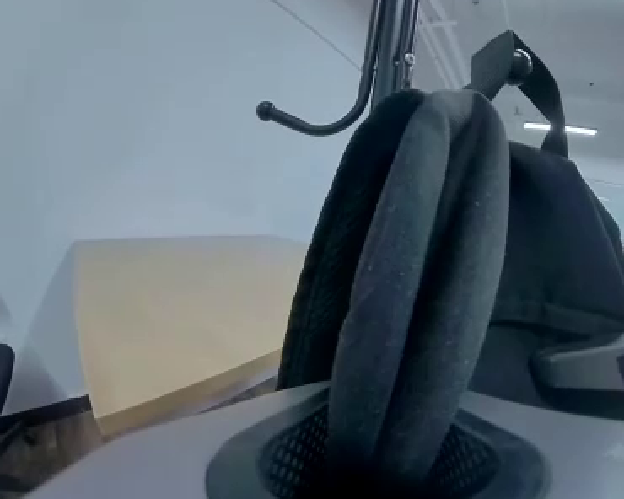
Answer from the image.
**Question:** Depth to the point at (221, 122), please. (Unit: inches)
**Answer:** 47 inches, roughly.

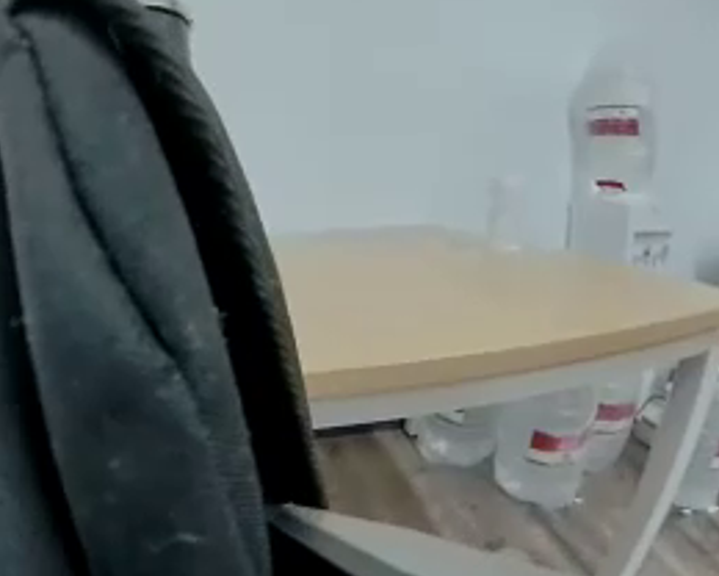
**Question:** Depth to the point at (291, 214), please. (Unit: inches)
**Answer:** 51 inches, roughly.

